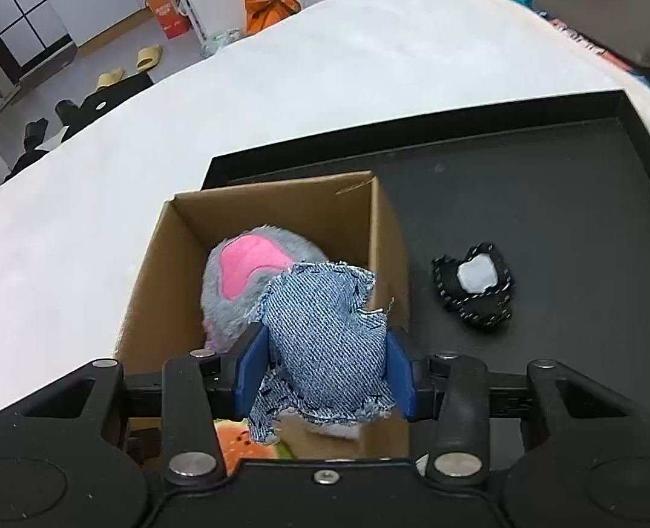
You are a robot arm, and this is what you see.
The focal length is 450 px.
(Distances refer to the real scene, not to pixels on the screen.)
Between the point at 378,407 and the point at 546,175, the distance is 28.2 cm.
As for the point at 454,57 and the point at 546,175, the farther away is the point at 454,57.
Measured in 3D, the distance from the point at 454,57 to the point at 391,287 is 33.4 cm.
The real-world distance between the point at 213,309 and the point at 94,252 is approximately 26.7 cm.
